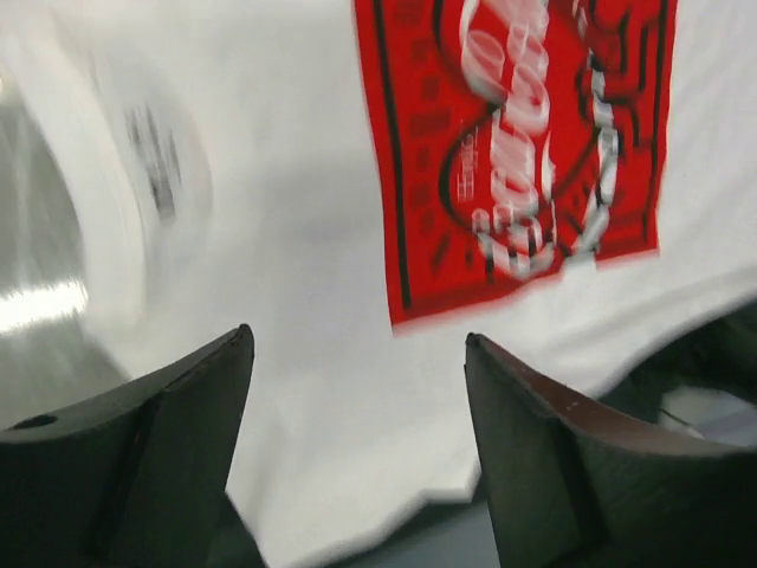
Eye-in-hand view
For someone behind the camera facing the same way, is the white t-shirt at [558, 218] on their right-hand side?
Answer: yes
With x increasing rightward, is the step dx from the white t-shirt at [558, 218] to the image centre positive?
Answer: no
